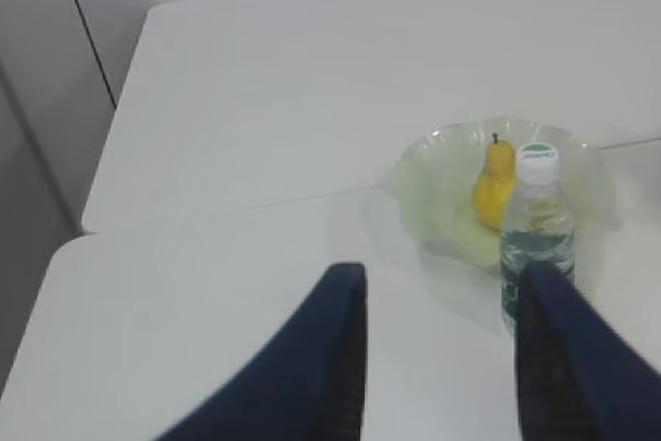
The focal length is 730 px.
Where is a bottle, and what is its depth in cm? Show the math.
Location: (536, 224)
Edges: (500, 238), (573, 238)
Apparent size = 573 - 500 = 73 px
Real size ≈ 5.6 cm
Distance = focal length · real size / apparent size = 730 · 5.6 / 73 = 56.0 cm
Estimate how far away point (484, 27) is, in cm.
110.7
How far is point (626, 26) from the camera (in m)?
1.076
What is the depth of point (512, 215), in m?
0.556
